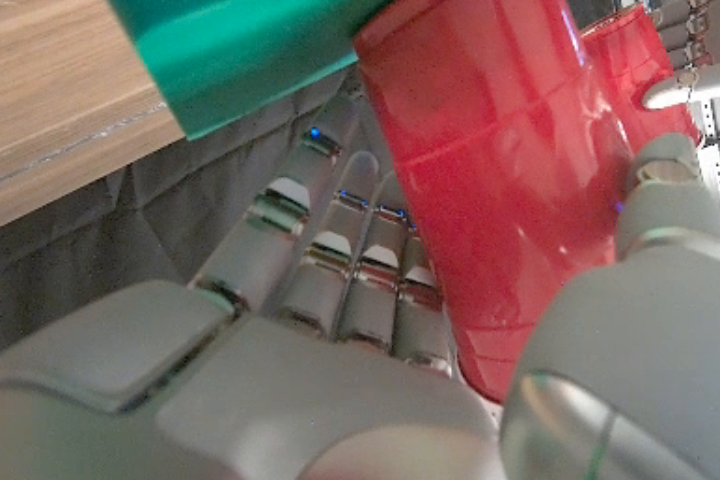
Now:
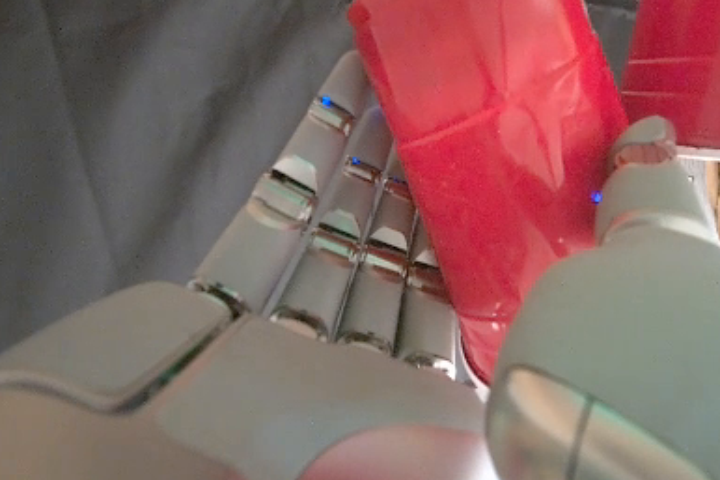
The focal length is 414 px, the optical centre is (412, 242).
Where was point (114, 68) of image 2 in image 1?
[208, 249]
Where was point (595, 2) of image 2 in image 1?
out of view
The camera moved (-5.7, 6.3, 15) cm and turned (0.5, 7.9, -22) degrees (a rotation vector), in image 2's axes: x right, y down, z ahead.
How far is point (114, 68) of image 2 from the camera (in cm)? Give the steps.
In image 1: (208, 249)
Lens distortion: small, but non-square pixels can throw off triangulation
Estimated depth ~ 50.0 cm
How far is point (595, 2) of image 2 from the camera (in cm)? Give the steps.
In image 1: out of view, so can't triangulate
Estimated depth ~ 87.4 cm
